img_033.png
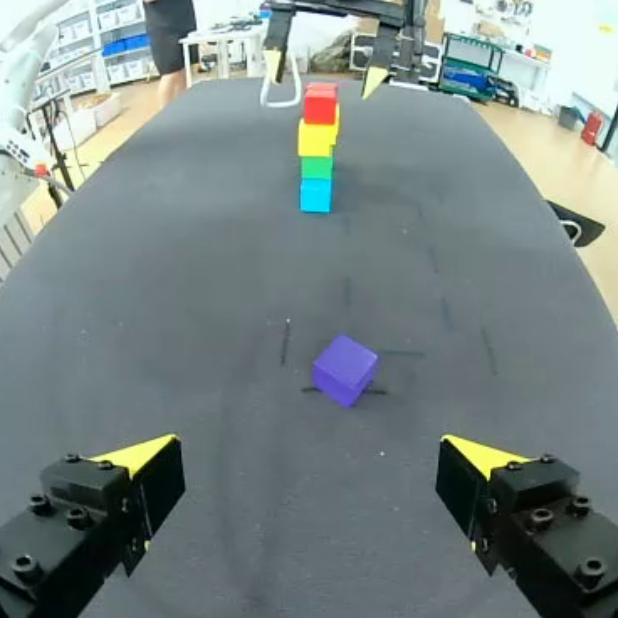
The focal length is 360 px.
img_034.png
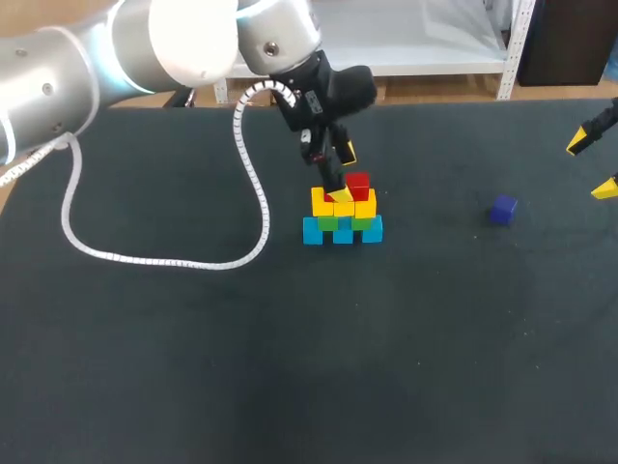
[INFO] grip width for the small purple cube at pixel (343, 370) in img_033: 34 millimetres
